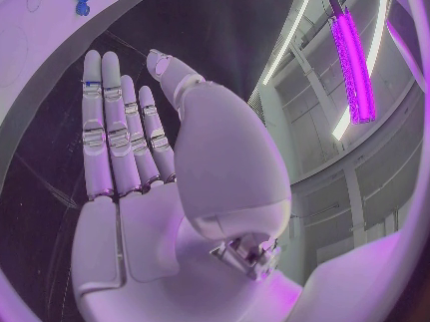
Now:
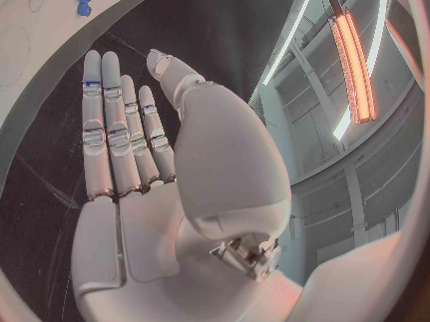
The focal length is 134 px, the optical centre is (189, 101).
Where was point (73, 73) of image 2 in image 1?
[72, 72]
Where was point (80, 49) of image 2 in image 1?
[79, 48]
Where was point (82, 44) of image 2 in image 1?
[81, 43]
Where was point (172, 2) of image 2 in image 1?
[171, 1]
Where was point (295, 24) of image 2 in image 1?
[295, 23]
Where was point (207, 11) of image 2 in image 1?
[206, 10]
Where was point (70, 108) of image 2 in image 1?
[69, 107]
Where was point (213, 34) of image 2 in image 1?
[212, 33]
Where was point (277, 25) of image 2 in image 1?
[277, 25]
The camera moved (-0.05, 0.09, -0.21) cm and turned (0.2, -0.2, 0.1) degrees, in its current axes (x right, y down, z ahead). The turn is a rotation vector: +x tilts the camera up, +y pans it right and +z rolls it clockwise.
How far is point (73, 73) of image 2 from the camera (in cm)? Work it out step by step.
In image 1: (72, 72)
Lens distortion: too large to triangulate
Estimated depth ≈ 60.4 cm
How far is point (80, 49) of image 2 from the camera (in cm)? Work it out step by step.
In image 1: (79, 48)
Lens distortion: too large to triangulate
Estimated depth ≈ 23.1 cm
